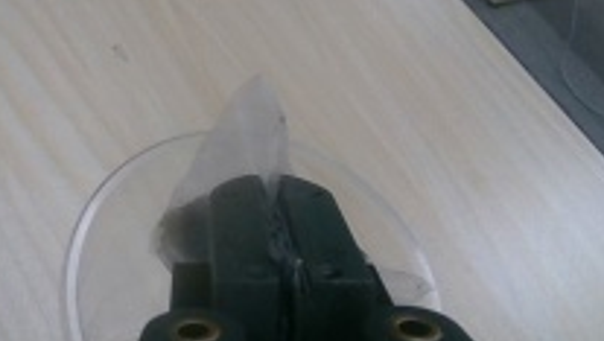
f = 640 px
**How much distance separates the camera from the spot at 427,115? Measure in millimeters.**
303

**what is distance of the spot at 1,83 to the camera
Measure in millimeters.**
222

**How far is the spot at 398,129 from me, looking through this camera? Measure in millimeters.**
290

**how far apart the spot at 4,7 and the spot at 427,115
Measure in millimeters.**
190

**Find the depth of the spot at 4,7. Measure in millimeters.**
242

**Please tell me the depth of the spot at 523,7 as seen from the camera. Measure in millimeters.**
1697

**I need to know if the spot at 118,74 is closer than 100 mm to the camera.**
no

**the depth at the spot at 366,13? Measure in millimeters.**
330

